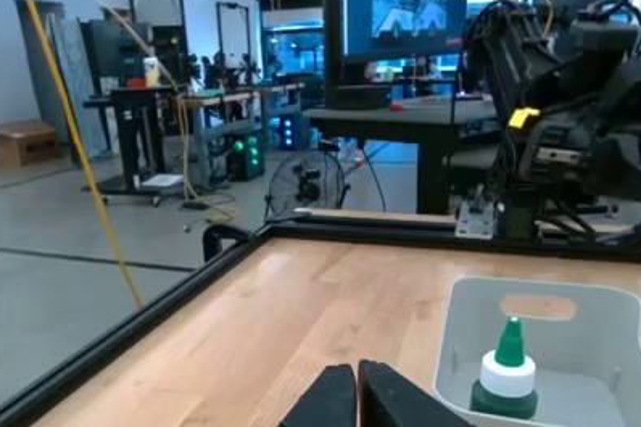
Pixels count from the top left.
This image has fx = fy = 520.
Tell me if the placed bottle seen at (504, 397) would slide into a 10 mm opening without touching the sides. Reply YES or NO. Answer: NO
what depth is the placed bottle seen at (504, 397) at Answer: ~27.9 cm
